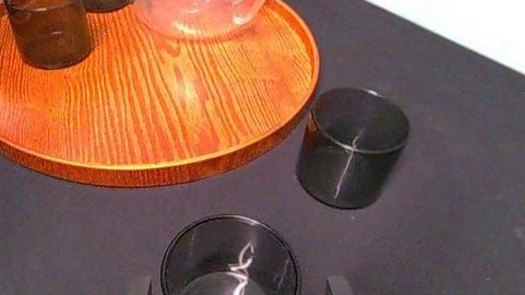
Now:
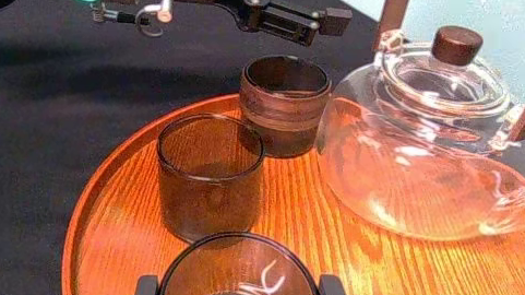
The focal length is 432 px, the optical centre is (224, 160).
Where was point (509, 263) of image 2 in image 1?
[258, 43]
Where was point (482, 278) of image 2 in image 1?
[243, 52]
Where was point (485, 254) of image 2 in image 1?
[245, 41]
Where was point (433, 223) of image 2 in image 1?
[206, 23]
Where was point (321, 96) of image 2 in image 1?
out of view
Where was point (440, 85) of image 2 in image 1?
out of view
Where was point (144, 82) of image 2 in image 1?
out of view
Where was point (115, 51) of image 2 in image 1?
out of view
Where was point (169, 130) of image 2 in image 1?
out of view
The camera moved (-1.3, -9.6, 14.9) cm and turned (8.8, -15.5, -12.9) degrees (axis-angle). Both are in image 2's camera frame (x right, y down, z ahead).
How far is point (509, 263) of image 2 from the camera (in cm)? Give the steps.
Match in image 1: (258, 43)
Lens distortion: small
Corrected for the turn = (258, 43) rotated by (-8.8, 15.5, 12.9) degrees = (397, 131)
Disparity in y = 131 - 263 = -132 px
Pixels from centre = 131 - 160 = -29 px
Depth = (focal length × move down - pixels from centre × move ahead) / disparity = (432 × (-9.6) - (-29) × 14.9) / (-132) = (-4147.2 - (-432.1)) / (-132) = -3715.1 / (-132) = 28.1 cm
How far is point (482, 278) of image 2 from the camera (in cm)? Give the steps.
Match in image 1: (243, 52)
Lens distortion: small
Corrected for the turn = (243, 52) rotated by (-8.8, 15.5, 12.9) degrees = (379, 137)
Disparity in y = 137 - 278 = -141 px
Pixels from centre = 137 - 160 = -23 px
Depth = (focal length × move down - pixels from centre × move ahead) / disparity = (432 × (-9.6) - (-23) × 14.9) / (-141) = (-4147.2 - (-342.7)) / (-141) = -3804.5 / (-141) = 27.0 cm
